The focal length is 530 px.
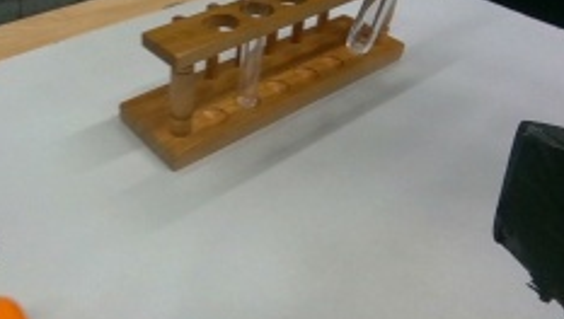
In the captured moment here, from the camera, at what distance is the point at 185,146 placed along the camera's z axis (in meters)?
0.331

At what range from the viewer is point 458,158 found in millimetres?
380

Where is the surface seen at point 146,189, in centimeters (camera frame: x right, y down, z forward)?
(-8.4, 1.9, 31.9)

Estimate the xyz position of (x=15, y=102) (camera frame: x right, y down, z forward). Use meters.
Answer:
(-0.198, -0.042, 0.363)

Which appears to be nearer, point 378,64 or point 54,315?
point 54,315

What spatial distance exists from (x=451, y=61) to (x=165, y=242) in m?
0.307

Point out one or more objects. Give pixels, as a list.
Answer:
- rack [260, 76]

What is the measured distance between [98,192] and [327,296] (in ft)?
0.478

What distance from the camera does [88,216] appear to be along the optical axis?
296 mm

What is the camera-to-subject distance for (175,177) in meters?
0.329

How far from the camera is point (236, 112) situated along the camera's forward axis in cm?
36.4

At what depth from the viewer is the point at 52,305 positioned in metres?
0.252

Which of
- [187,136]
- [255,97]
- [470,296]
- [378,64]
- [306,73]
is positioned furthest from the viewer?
[378,64]

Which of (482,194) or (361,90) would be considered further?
(361,90)

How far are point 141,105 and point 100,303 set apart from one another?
0.489 feet

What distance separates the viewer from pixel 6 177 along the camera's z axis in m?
0.308

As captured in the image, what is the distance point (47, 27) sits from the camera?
487 millimetres

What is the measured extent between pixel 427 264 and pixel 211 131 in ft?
0.490
